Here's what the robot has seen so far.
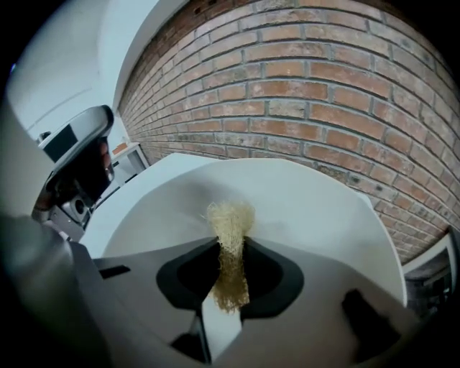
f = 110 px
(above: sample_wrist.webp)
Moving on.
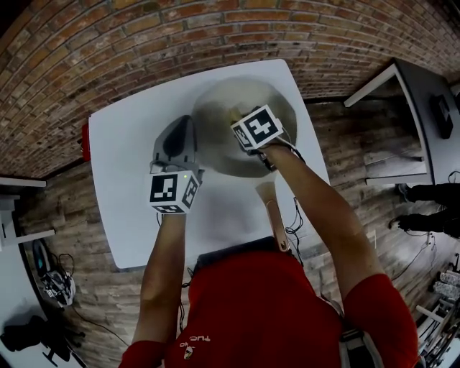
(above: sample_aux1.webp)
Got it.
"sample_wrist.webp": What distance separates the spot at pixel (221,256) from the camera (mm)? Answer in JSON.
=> {"answer_mm": 96}
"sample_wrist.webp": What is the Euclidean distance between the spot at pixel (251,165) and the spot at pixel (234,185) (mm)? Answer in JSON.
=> {"answer_mm": 43}
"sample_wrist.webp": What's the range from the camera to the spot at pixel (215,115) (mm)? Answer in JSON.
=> {"answer_mm": 414}
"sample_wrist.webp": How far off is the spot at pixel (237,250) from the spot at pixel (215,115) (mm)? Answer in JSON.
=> {"answer_mm": 480}
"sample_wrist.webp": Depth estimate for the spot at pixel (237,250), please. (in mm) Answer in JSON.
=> {"answer_mm": 97}
